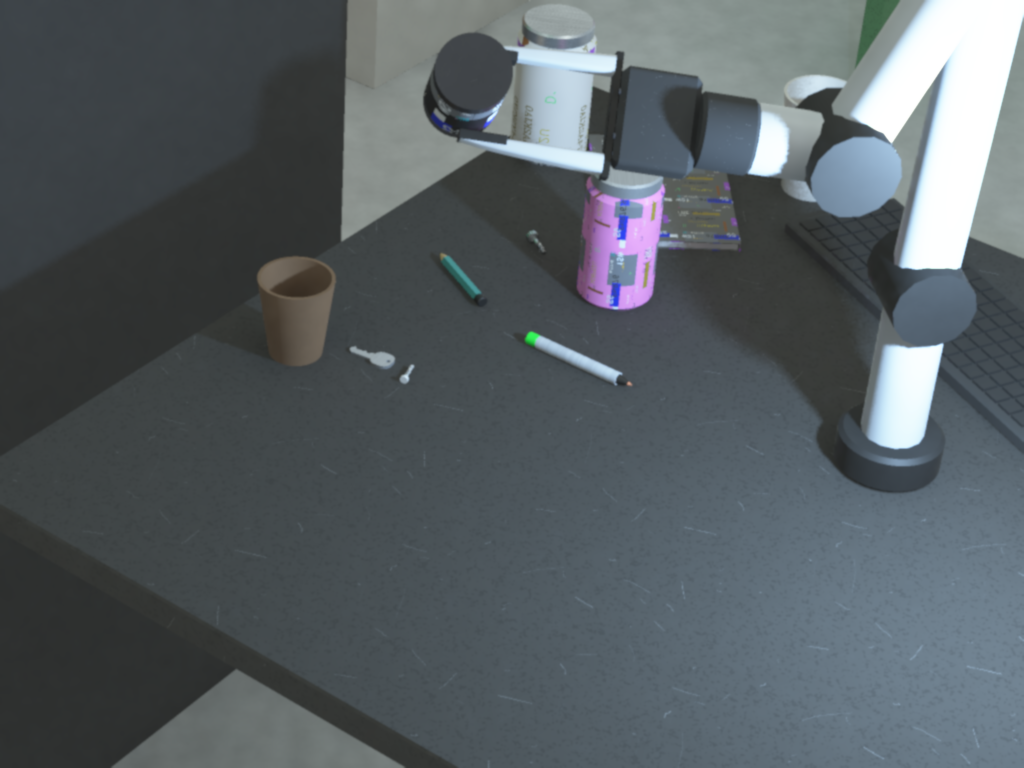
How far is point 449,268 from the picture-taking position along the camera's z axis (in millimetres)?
2217

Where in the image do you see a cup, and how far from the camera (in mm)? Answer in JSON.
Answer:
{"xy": [296, 308], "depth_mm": 2038}

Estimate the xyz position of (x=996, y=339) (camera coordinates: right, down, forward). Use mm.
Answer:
(444, -41, 2161)

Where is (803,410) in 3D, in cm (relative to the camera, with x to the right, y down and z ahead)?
(25.7, 2.3, 208.0)

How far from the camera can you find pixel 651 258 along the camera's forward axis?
216.7cm

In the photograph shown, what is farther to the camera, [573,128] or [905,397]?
[573,128]

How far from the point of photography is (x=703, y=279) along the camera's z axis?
2243 mm

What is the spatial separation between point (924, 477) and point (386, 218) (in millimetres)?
610

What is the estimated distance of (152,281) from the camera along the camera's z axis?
262.2cm

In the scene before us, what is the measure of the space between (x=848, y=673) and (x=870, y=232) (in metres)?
0.63

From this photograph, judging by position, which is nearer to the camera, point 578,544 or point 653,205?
point 578,544

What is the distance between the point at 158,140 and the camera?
99.64 inches

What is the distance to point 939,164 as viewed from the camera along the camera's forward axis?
182.9cm

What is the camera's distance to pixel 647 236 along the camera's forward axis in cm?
214.4

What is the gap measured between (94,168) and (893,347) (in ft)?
3.07

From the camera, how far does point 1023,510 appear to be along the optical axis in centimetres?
198.4

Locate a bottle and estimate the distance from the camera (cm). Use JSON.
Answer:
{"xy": [467, 83], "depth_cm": 167.6}

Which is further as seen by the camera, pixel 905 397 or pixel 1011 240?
pixel 1011 240

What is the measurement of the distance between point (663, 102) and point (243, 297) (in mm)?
1121
